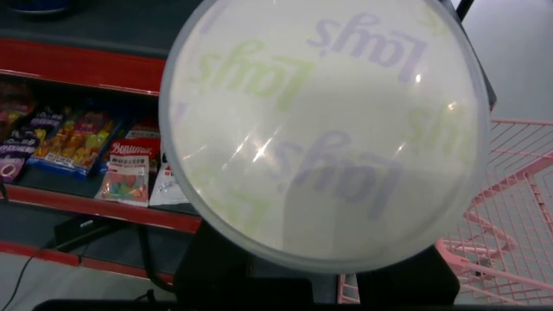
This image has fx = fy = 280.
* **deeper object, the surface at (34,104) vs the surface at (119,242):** The surface at (119,242).
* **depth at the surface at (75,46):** 12.3 inches.
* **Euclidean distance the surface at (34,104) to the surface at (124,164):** 15.7 inches.
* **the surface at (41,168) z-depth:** 27.4 inches.
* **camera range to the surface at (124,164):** 26.7 inches.
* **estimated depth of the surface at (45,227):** 39.6 inches.
